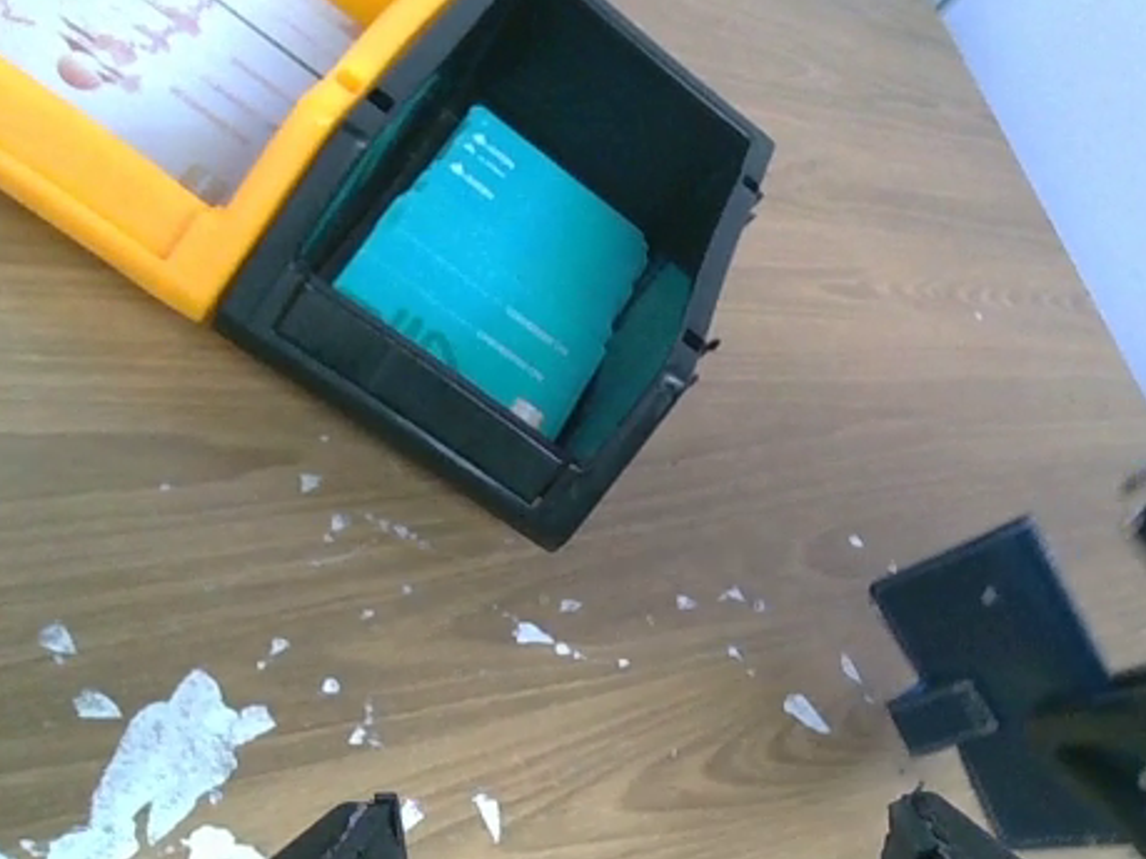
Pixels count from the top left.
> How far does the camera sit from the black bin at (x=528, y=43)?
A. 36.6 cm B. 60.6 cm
A
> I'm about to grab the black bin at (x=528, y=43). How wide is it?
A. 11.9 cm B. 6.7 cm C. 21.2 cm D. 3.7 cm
A
